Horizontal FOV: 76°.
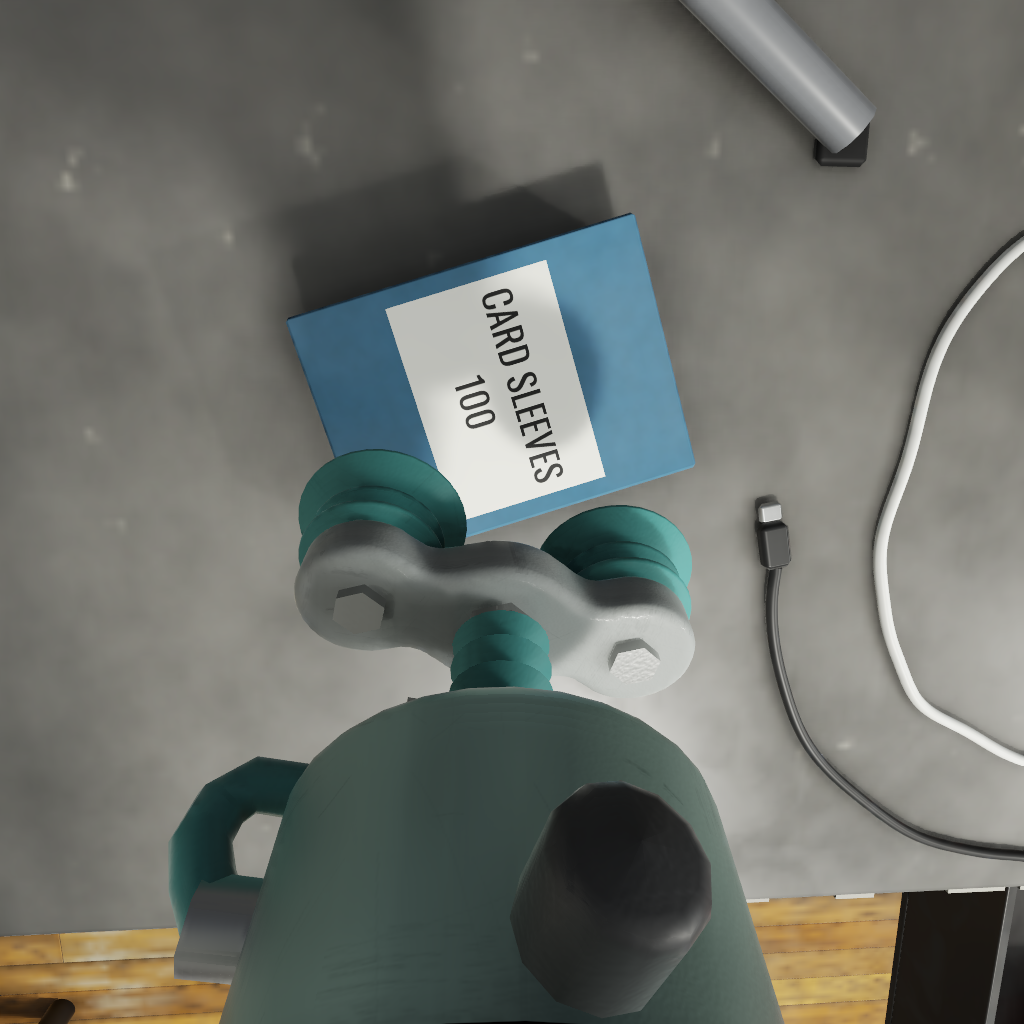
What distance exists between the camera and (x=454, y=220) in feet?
0.653

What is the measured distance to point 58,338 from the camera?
0.198 m

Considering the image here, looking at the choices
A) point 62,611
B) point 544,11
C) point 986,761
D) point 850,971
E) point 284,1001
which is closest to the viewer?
point 284,1001

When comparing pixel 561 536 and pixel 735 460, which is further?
pixel 735 460

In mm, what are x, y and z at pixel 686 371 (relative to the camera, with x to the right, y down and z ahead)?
(56, -45, 212)

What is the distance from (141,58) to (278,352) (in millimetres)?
87

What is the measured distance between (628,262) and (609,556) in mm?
94

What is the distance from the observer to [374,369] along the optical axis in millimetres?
179

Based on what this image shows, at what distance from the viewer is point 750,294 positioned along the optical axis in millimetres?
209

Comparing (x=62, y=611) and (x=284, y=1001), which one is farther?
(x=62, y=611)

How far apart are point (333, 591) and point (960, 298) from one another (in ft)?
0.725

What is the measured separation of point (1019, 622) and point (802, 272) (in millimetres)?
150

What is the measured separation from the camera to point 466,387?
0.594 ft

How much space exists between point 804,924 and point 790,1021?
0.202m

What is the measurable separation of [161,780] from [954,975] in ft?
1.470

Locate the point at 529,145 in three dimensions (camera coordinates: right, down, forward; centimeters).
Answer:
(0.5, -11.0, 19.6)

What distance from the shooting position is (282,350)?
20.3cm

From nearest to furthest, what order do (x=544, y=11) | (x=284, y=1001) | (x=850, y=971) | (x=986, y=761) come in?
1. (x=284, y=1001)
2. (x=544, y=11)
3. (x=986, y=761)
4. (x=850, y=971)

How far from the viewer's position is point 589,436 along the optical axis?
186 millimetres

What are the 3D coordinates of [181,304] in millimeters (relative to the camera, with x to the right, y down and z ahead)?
(-100, -63, 199)

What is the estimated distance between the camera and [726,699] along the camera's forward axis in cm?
23.6

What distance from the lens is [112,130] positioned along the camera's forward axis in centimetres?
18.8

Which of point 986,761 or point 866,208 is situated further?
point 986,761
